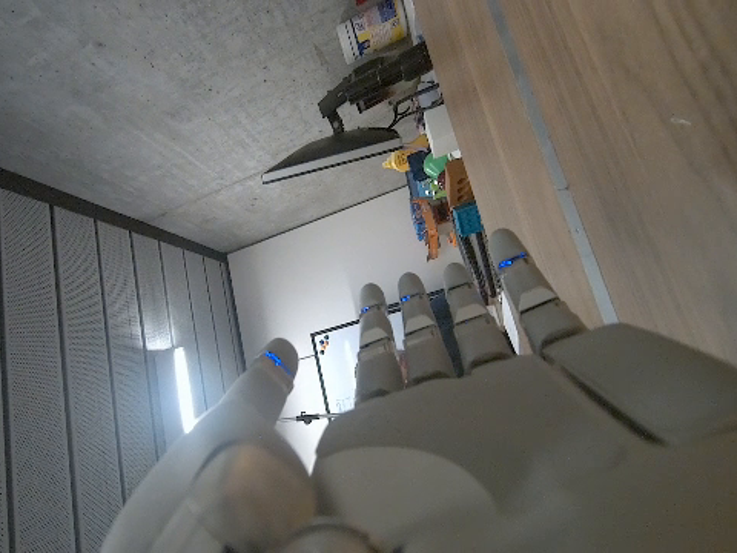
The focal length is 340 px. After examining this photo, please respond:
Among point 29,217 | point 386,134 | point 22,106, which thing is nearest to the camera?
point 386,134

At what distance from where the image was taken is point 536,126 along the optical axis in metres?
0.255

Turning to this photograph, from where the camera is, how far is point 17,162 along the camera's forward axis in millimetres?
1212

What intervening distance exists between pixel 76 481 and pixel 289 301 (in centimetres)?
151.3

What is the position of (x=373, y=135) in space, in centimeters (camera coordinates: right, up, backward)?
(0.9, 34.1, -92.5)

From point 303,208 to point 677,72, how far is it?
7.386 ft

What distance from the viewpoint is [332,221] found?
2.506 m

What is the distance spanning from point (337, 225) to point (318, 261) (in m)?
0.282

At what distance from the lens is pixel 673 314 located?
0.170 meters

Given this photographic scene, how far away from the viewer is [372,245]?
243.6 cm

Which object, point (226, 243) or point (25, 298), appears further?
point (226, 243)

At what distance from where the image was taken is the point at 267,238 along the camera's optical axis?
256.6cm

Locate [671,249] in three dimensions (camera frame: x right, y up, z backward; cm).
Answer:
(12.8, 1.0, -15.9)

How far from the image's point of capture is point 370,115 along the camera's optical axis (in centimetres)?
163.5

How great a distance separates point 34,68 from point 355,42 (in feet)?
3.161

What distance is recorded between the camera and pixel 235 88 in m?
1.241

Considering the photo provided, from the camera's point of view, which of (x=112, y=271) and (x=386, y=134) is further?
(x=112, y=271)

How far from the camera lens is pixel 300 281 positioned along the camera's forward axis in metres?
2.470

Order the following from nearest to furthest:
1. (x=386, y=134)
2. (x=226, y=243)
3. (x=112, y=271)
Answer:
(x=386, y=134) → (x=112, y=271) → (x=226, y=243)

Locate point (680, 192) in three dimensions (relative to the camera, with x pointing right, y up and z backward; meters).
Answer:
(0.120, 0.029, -0.146)

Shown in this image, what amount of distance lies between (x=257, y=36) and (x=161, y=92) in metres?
0.389

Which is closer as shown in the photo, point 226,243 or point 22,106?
point 22,106

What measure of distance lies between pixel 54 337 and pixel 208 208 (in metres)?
0.968
